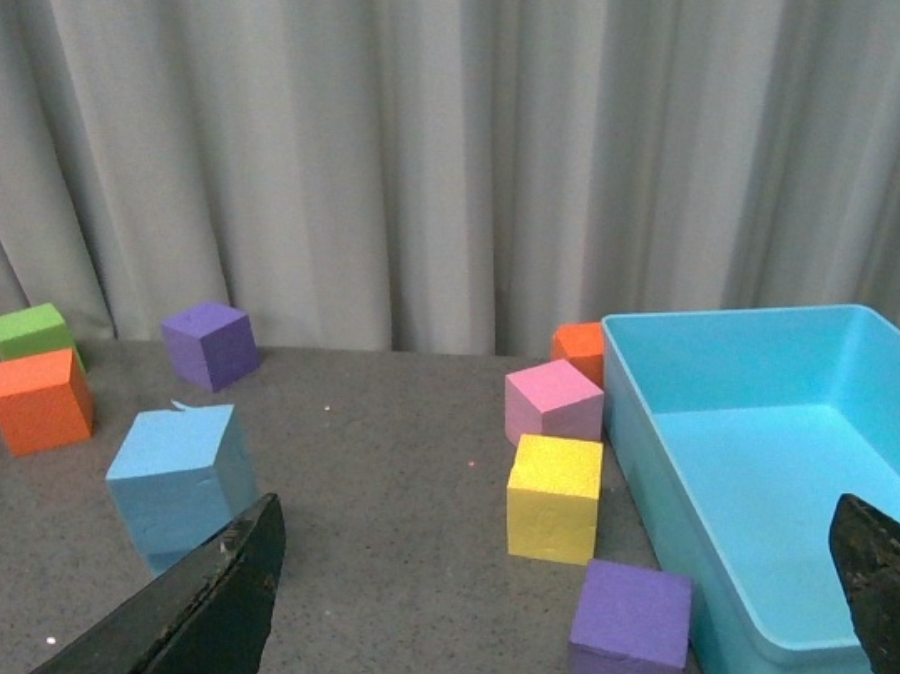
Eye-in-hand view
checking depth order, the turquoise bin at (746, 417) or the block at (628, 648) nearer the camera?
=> the block
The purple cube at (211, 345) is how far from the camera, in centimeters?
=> about 62.3 centimeters
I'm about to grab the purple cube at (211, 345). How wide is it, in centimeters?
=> about 8.2 centimeters
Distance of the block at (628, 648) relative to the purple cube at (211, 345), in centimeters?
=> about 46.9 centimeters
